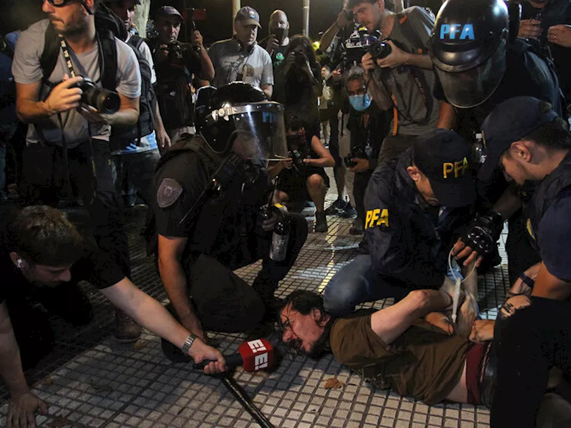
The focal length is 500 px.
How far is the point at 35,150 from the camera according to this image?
9.09ft

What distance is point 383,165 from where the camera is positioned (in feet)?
8.92

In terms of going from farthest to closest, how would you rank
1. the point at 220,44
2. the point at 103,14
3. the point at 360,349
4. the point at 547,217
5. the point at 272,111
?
the point at 220,44 > the point at 103,14 > the point at 272,111 > the point at 360,349 > the point at 547,217

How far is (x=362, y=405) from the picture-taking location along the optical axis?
221 centimetres

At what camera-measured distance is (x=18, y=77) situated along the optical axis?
272cm

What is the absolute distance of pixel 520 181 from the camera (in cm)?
197

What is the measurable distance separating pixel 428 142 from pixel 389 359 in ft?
3.30

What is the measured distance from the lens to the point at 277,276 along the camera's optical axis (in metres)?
3.08

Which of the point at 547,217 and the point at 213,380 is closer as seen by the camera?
the point at 547,217

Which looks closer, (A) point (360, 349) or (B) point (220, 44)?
(A) point (360, 349)

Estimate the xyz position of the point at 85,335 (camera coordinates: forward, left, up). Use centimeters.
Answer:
(290, 112, -69)

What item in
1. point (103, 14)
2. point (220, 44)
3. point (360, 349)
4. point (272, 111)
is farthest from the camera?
point (220, 44)

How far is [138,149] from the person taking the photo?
381 cm

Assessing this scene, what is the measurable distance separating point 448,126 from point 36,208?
243 cm

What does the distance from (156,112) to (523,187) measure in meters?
2.95

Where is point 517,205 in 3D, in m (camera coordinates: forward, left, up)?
(2.66, -1.26, 0.05)

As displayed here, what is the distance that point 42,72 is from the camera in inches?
108

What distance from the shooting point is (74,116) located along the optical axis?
2.81m

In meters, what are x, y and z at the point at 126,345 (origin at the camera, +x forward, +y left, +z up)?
(2.80, 0.86, -0.72)

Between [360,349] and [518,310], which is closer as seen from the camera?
[518,310]

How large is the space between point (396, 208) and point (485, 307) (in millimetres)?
1065

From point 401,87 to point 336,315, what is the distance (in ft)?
5.67

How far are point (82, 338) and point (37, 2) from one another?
6387 mm
